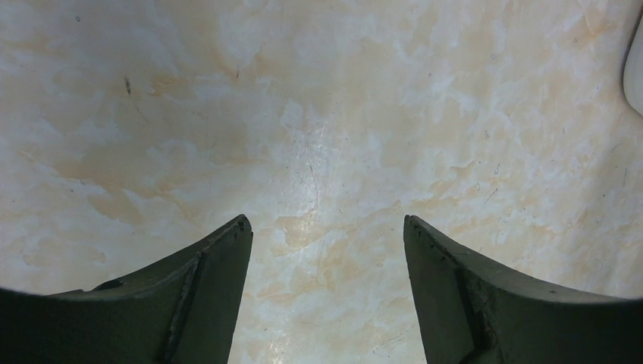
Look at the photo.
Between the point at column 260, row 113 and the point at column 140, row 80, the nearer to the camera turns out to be the point at column 140, row 80.
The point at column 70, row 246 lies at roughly 6.9 inches from the camera.
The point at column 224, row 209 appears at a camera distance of 8.1 inches.
